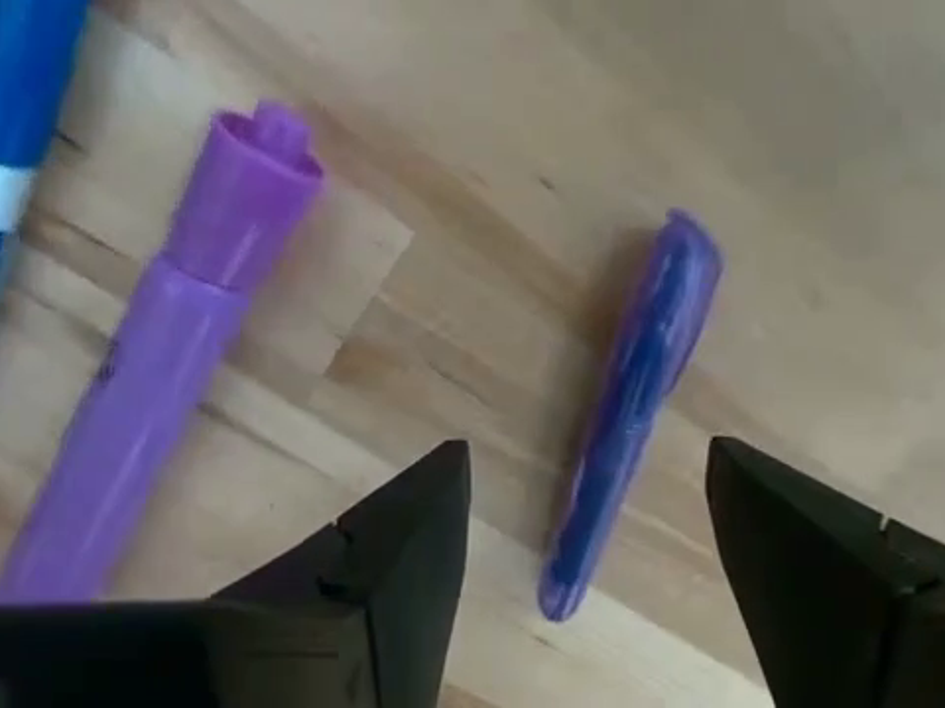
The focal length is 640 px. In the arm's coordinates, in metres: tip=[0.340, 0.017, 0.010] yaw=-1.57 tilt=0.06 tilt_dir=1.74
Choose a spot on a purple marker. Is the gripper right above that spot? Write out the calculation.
Purple marker: pixel (258, 176)
Going straight down, the gripper lands at: (596, 416)
Error right in the picture ≈ -0.056 m
Error up in the picture ≈ 0.046 m
Picture right, in the arm's axes = (cos(yaw), sin(yaw)) = (cos(-1.57), sin(-1.57)) = (0.001, -1.000)
Picture up, in the arm's axes = (-sin(yaw), cos(yaw)) = (1.000, 0.001)
Move = error right · picture right + error up · picture up = -0.056 · (0.001, -1.000) + 0.046 · (1.000, 0.001) = (0.046, 0.056) m
New position = tip + move = (0.340, 0.017) + (0.046, 0.056) = (0.386, 0.073) m
Distance to move = √(0.046² + 0.056²) = 0.072 m
Lined up (within 0.02 m)? 0.072 ≥ 0.02, so no
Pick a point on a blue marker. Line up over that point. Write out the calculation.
Blue marker: pixel (14, 81)
Going straight down, the gripper lands at: (596, 416)
Error right in the picture ≈ -0.093 m
Error up in the picture ≈ 0.060 m
Picture right, in the arm's axes = (cos(yaw), sin(yaw)) = (cos(-1.57), sin(-1.57)) = (0.001, -1.000)
Picture up, in the arm's axes = (-sin(yaw), cos(yaw)) = (1.000, 0.001)
Move = error right · picture right + error up · picture up = -0.093 · (0.001, -1.000) + 0.060 · (1.000, 0.001) = (0.060, 0.093) m
New position = tip + move = (0.340, 0.017) + (0.060, 0.093) = (0.400, 0.110) m
Distance to move = √(0.060² + 0.093²) = 0.111 m
Lined up before moving (within 0.02 m)? 0.111 ≥ 0.02, so no
